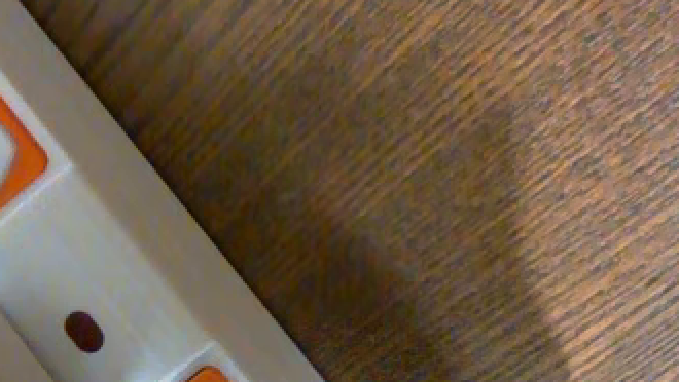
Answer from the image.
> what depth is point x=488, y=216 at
0.105 metres
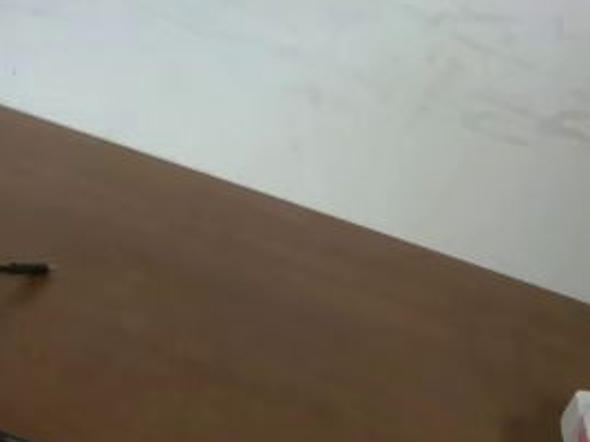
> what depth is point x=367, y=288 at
0.545 metres
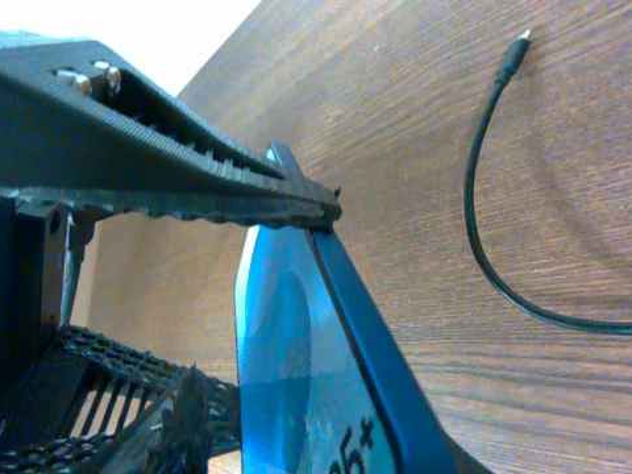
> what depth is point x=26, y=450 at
0.108 metres
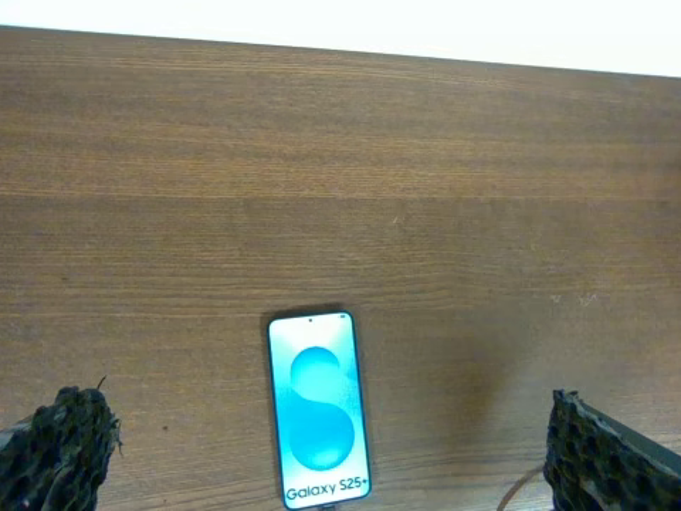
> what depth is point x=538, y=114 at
0.491 metres
